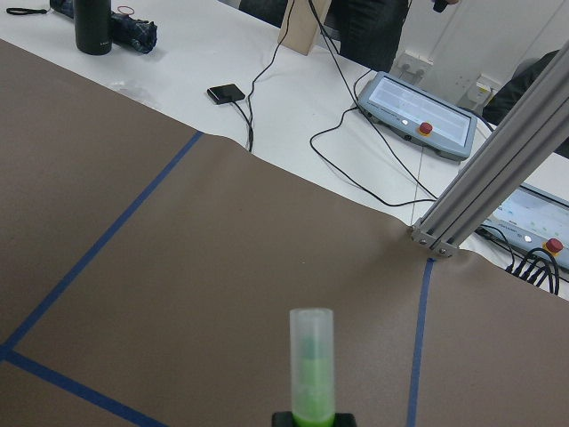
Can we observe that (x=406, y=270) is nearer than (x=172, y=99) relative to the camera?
Yes

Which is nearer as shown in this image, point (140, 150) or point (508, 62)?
point (140, 150)

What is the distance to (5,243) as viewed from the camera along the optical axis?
1.467 ft

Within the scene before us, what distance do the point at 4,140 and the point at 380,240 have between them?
0.530 metres

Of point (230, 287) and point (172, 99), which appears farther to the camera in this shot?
point (172, 99)

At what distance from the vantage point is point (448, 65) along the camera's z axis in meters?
2.289

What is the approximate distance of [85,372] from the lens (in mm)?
389

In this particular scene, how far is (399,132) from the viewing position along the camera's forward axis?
100.4cm

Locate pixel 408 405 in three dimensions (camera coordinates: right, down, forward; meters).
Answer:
(0.137, 0.211, 0.457)

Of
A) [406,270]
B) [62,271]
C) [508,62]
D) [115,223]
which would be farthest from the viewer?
[508,62]

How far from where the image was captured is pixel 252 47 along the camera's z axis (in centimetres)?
108.9

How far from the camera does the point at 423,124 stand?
98.0 cm

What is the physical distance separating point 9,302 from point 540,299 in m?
0.696

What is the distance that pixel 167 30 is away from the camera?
1025 mm

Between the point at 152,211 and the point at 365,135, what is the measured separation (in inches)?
23.76

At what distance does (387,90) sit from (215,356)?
0.874 metres

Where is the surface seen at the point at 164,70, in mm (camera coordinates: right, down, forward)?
(-265, -320, 913)

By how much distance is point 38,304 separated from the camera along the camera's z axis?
415 millimetres

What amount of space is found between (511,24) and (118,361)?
238.4cm

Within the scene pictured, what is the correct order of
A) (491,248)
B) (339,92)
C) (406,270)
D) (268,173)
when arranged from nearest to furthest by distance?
1. (406,270)
2. (268,173)
3. (491,248)
4. (339,92)

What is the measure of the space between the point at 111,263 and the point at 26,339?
11.1 centimetres

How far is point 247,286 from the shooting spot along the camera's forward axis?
19.56 inches

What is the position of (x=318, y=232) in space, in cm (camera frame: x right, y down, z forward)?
(4.8, 2.5, 58.4)
